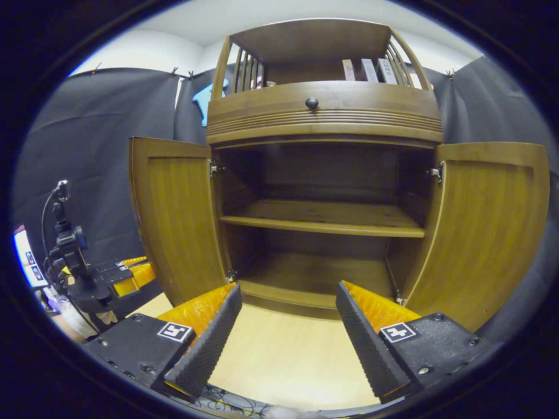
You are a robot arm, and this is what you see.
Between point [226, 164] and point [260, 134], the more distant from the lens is point [226, 164].
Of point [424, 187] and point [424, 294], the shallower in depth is point [424, 294].
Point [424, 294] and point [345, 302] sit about 37cm from each other.
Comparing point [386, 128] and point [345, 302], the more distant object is point [386, 128].
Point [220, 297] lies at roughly 12cm from the camera.
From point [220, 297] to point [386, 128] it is 42cm.
